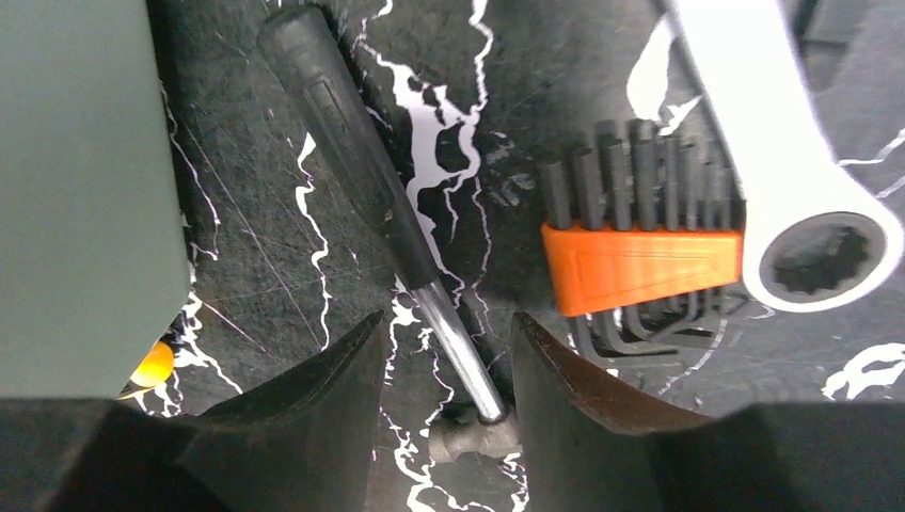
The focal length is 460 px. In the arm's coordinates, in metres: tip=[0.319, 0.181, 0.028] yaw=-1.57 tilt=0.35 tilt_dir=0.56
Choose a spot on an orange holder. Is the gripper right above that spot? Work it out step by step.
Orange holder: pixel (617, 269)
Spot straight below the gripper: (448, 317)
Gap right in the picture ≈ 0.048 m
Gap up in the picture ≈ 0.025 m
Picture right, in the arm's axes = (cos(yaw), sin(yaw)) = (cos(-1.57), sin(-1.57)) = (0.001, -1.000)
Picture up, in the arm's axes = (-sin(yaw), cos(yaw)) = (1.000, 0.001)
Move = gap right * picture right + gap up * picture up = 0.048 * (0.001, -1.000) + 0.025 * (1.000, 0.001) = (0.025, -0.048) m
Goal = tip + move = (0.319, 0.181) + (0.025, -0.048) = (0.344, 0.133) m
Distance to move = sqrt(0.025^2 + (-0.048)^2) = 0.054 m
Lined up (within 0.02 m)? 0.054 >= 0.02, so no
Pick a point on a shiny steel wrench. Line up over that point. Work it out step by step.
Shiny steel wrench: pixel (806, 197)
Spot straight below the gripper: (448, 317)
Gap right in the picture ≈ 0.087 m
Gap up in the picture ≈ 0.051 m
Picture right, in the arm's axes = (cos(yaw), sin(yaw)) = (cos(-1.57), sin(-1.57)) = (0.001, -1.000)
Picture up, in the arm's axes = (-sin(yaw), cos(yaw)) = (1.000, 0.001)
Move = gap right * picture right + gap up * picture up = 0.087 * (0.001, -1.000) + 0.051 * (1.000, 0.001) = (0.051, -0.087) m
Goal = tip + move = (0.319, 0.181) + (0.051, -0.087) = (0.370, 0.094) m
Distance to move = sqrt(0.051^2 + (-0.087)^2) = 0.101 m
Lined up before moving (within 0.02 m)? 0.101 >= 0.02, so no
